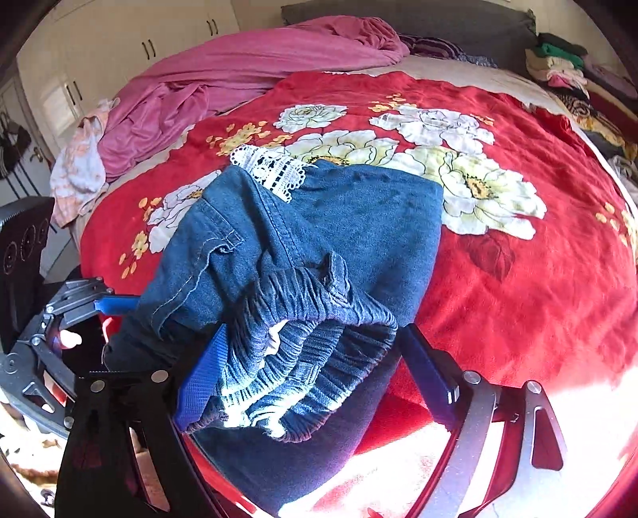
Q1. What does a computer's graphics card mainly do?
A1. It processes and produces the images shown on the screen.

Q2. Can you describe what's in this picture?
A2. A gripper's dark jaws are around a bunched-up blue denim garment on a bed with a red floral cover, with a pink cloth and a stack of folded clothes farther back.

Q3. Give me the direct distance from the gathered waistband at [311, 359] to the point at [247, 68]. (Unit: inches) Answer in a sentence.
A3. The Euclidean distance from the gathered waistband at [311, 359] to the point at [247, 68] measures 31.4 inches.

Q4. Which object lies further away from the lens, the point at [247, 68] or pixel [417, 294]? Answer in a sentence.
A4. Given the point at [247, 68] and pixel [417, 294], the farther one from the lens is the point at [247, 68].

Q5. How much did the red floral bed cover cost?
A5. I can't tell its price from the photo.

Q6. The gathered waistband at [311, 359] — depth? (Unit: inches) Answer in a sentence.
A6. From the viewpoint of this photo, the gathered waistband at [311, 359] is 3.9 inches away.

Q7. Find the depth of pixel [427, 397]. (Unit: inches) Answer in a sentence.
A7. As far as I can tell, pixel [427, 397] is 3.0 inches from the camera.

